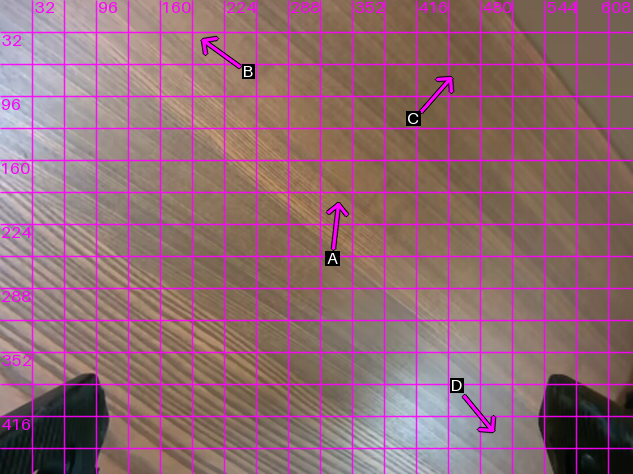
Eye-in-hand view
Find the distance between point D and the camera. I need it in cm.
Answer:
It's about 52.3 centimetres away.
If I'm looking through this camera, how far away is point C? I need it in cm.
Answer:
Somewhere near 51.2 centimetres.
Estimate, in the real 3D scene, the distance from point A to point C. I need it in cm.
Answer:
Around 20.7 centimetres, point to point.
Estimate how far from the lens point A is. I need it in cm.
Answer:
45.1 centimetres, roughly.
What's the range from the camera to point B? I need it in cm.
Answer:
Around 40.2 centimetres.
